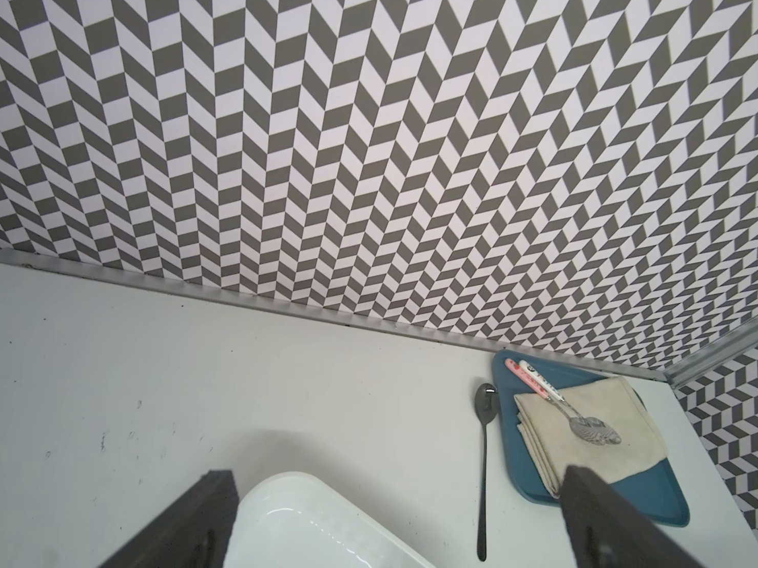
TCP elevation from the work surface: 33.5 cm.
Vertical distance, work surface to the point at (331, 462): 0.0 cm.
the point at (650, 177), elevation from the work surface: 32.8 cm.
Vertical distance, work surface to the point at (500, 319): 5.1 cm.
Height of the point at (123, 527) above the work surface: 0.0 cm.
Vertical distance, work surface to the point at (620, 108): 37.6 cm.
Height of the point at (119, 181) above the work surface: 14.7 cm.
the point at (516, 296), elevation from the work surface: 10.7 cm.
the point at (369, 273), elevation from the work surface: 9.1 cm.
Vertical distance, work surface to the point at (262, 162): 21.4 cm.
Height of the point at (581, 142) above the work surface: 33.5 cm.
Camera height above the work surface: 43.3 cm.
